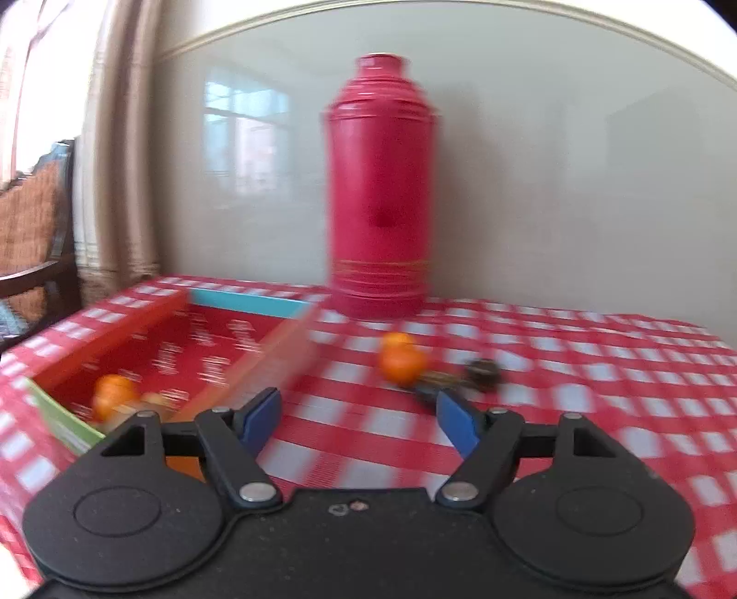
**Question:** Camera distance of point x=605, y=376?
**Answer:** 30.0 cm, roughly.

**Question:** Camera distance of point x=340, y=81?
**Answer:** 48.6 cm, roughly.

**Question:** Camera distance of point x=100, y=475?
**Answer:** 5.0 cm, roughly.

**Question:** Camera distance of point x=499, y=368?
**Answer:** 29.2 cm, roughly.

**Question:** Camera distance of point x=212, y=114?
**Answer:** 56.3 cm, roughly.

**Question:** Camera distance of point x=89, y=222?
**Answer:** 54.5 cm, roughly.

